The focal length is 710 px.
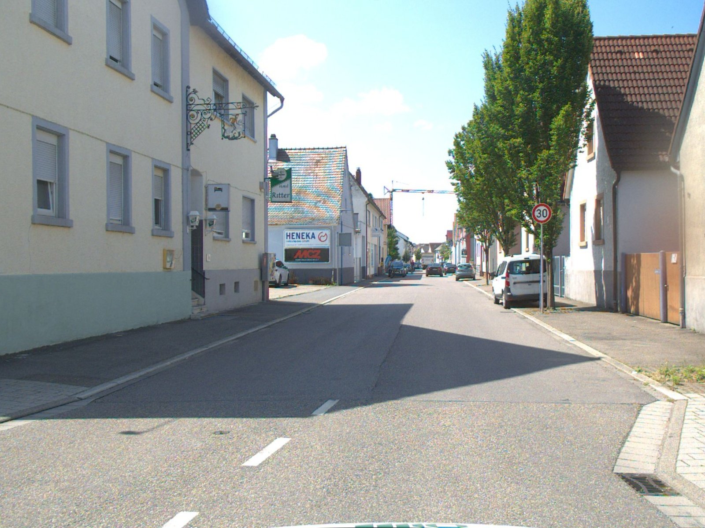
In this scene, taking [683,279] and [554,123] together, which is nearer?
[683,279]

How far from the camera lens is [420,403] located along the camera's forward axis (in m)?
7.90

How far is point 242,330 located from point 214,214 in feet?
18.2

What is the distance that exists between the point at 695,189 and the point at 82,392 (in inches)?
510

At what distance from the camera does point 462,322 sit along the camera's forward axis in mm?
18611

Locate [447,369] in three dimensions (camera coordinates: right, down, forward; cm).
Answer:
(138, 147, 1031)

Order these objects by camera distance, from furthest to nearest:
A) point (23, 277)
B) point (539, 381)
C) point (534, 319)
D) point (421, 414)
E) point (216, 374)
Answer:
point (534, 319) > point (23, 277) > point (216, 374) > point (539, 381) > point (421, 414)

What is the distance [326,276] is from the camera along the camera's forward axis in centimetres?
4722

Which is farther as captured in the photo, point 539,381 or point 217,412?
point 539,381

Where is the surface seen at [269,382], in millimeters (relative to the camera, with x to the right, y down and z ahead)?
(-1112, 1515, 9592)

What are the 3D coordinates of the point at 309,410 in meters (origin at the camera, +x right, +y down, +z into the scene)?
(-0.45, 1.49, 7.60)

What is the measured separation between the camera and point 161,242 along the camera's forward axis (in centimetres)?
1791

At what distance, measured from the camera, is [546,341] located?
14234 mm

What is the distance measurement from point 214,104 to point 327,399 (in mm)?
16169

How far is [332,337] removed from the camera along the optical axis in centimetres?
1528

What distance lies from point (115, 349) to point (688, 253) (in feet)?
40.3

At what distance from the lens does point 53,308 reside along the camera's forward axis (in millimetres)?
13096

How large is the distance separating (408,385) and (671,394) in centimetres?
317

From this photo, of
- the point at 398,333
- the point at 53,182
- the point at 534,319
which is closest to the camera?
the point at 53,182

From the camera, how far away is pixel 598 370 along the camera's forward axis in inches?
403

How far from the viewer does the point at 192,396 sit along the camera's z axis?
28.6 feet

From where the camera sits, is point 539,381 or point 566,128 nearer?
point 539,381

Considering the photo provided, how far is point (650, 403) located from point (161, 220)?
542 inches
